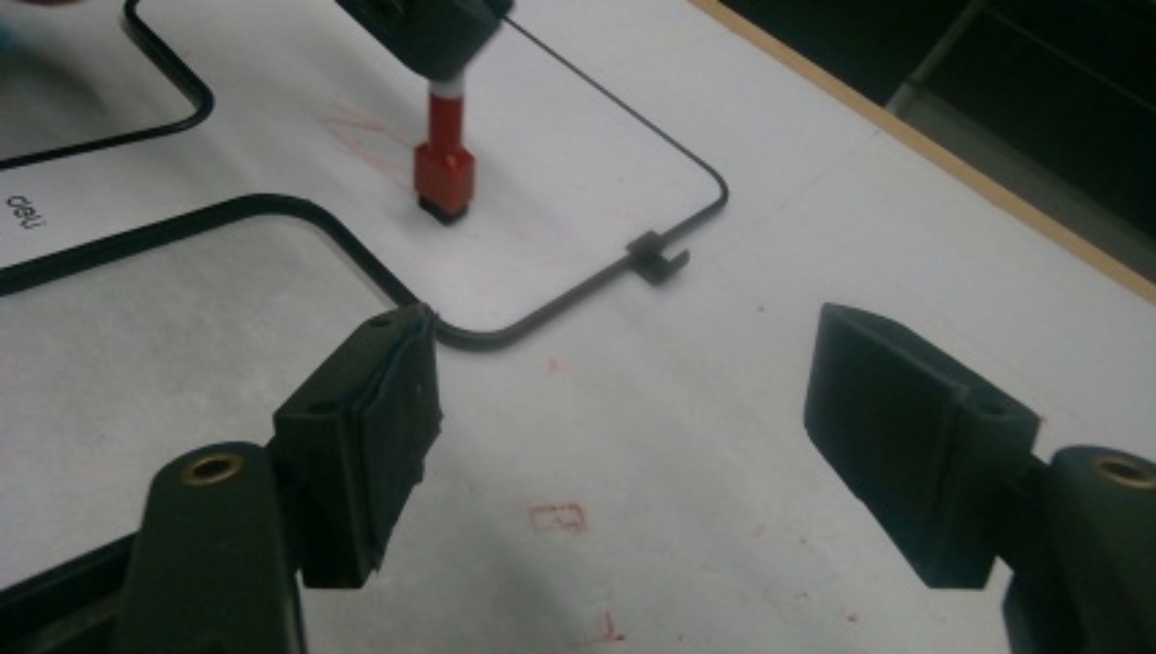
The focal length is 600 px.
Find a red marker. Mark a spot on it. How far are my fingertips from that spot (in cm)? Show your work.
Where the fingertips would meet: at (623, 361), depth ≈ 11.2 cm
Red marker: at (443, 159), depth ≈ 17.8 cm
Ahead = object depth - fingertip depth = 17.8 - 11.2 = 6.6 cm
Right of the fingertips ≈ -4.9 cm
Down from the fingertips ≈ -5.7 cm
Straight-line distance = √(ahead² + right² + down²) = √(6.6² + (-4.9)² + (-5.7)²) = 10.0 cm
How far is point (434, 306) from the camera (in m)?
0.171
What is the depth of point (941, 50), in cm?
136.5
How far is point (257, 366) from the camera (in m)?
0.147
